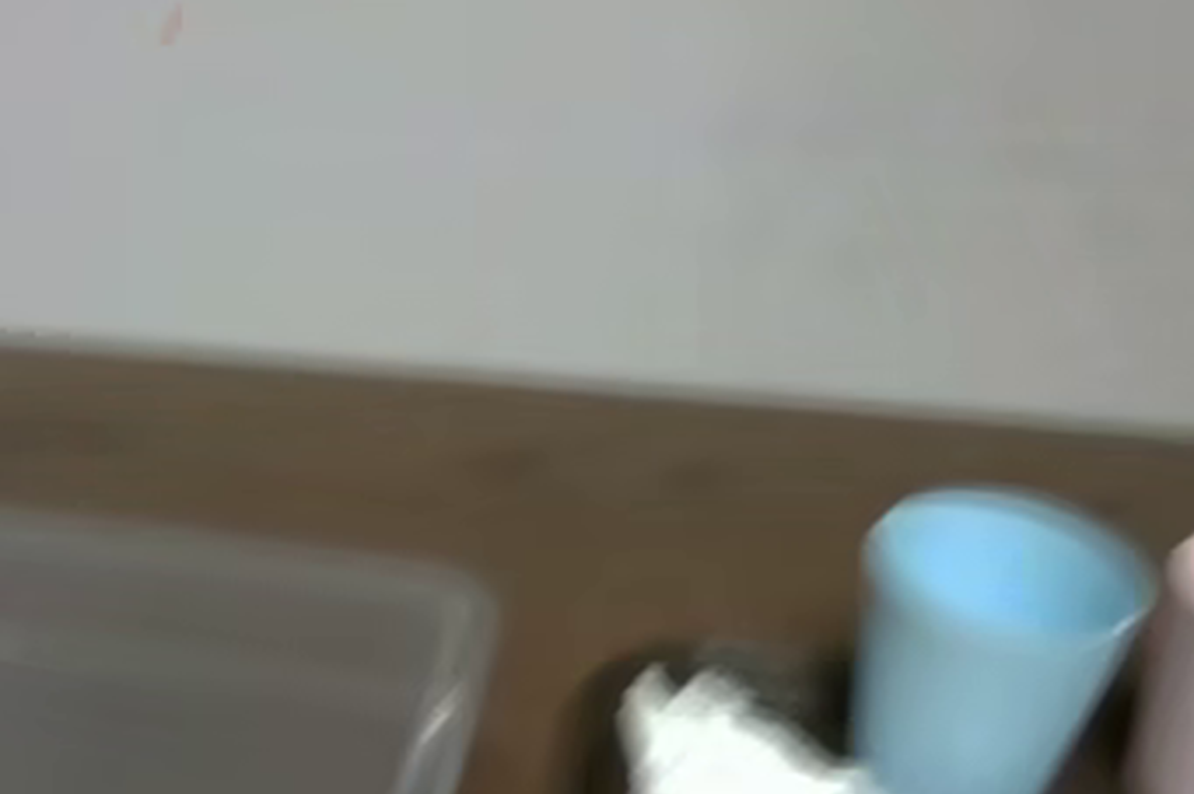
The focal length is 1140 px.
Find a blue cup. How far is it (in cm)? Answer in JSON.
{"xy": [1006, 599], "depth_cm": 35.5}
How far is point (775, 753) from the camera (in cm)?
33.1
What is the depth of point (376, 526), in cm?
47.5
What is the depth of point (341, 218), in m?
0.575
